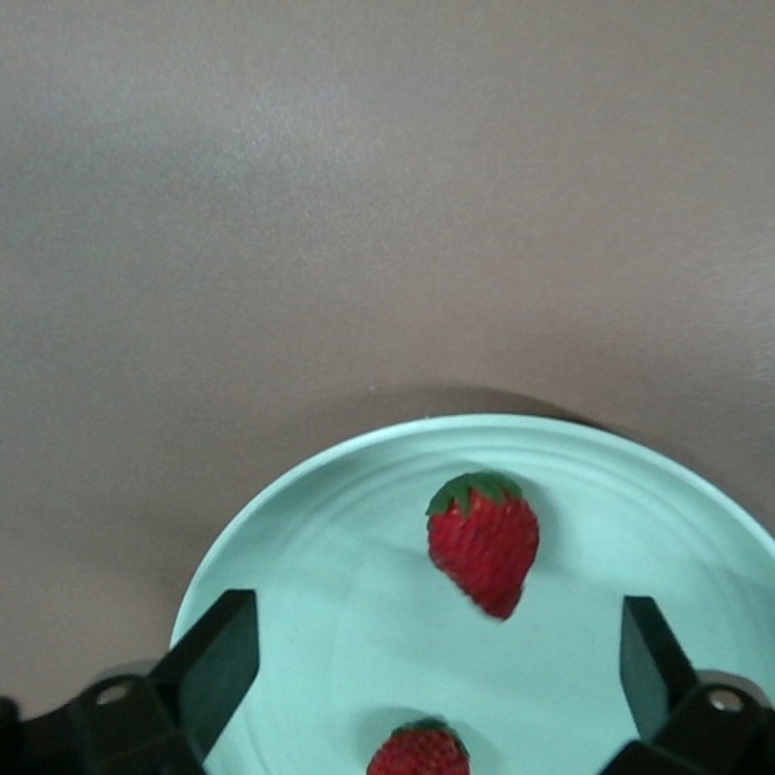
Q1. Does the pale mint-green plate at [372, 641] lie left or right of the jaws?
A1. left

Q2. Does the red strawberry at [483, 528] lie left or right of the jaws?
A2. right

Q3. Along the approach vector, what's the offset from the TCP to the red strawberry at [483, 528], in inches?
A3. 0.3

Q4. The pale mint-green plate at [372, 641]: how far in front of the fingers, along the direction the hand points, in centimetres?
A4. 3.5

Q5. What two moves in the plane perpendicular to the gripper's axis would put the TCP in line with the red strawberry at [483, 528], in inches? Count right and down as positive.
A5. [0.4, -1.0]

